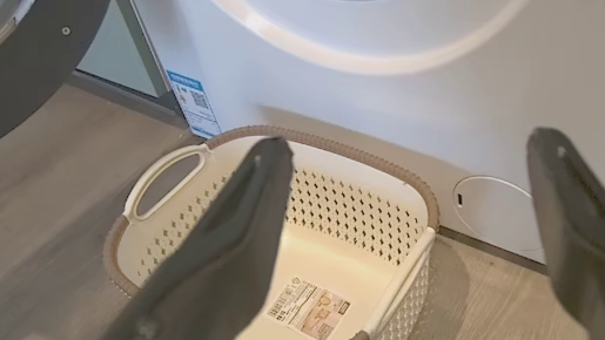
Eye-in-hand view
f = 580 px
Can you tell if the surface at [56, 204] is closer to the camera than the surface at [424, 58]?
Nope

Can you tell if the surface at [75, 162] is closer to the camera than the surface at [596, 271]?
Nope

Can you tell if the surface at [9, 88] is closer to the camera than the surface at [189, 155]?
Yep

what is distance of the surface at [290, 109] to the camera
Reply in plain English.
About 68.6 cm from the camera.

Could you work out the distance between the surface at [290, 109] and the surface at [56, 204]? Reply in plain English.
My estimate is 39.9 cm.

